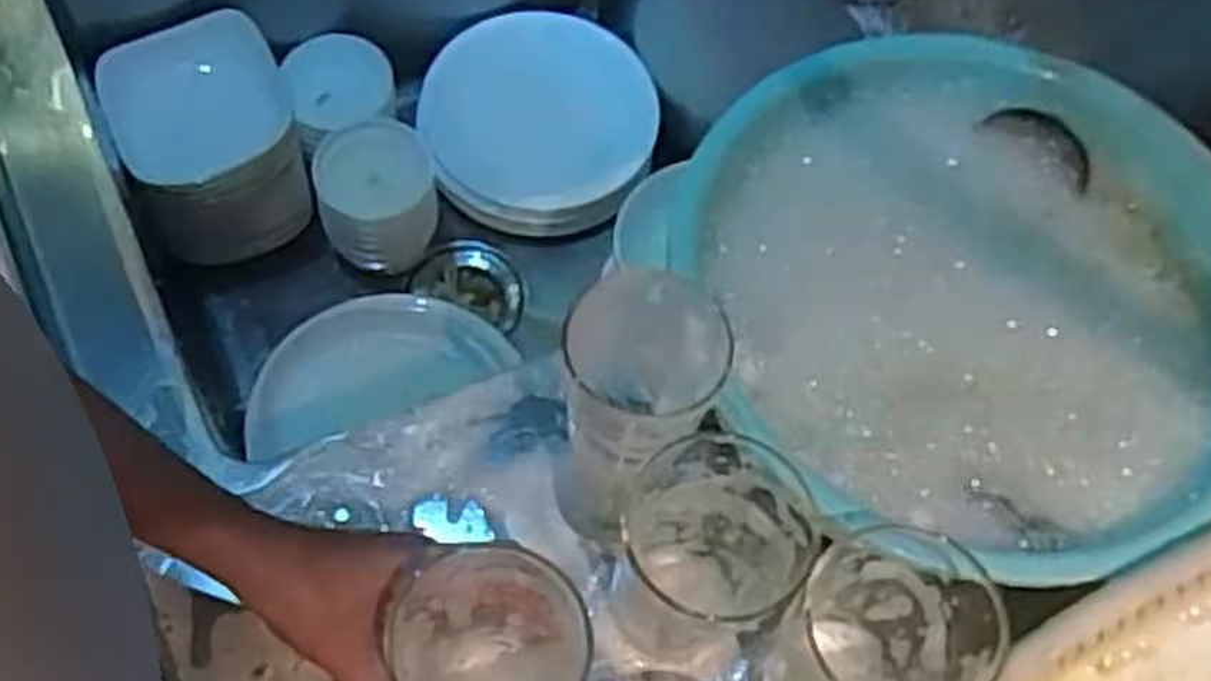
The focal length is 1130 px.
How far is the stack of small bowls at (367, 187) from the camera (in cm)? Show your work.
Endpoints: (379, 118), (379, 275)
True span ~ 14.8 cm
Apparent span = 275 - 118 = 157 px
Depth = focal length * true span / apparent span = 1130 * 14.8 / 157 = 106.5 cm
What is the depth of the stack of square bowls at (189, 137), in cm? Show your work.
Endpoints: (167, 28), (250, 259)
True span ~ 22.2 cm
Apparent span = sqrt((250 - 167)**2 + (259 - 28)**2) = 245 px
Depth = focal length * true span / apparent span = 1130 * 22.2 / 245 = 102.4 cm
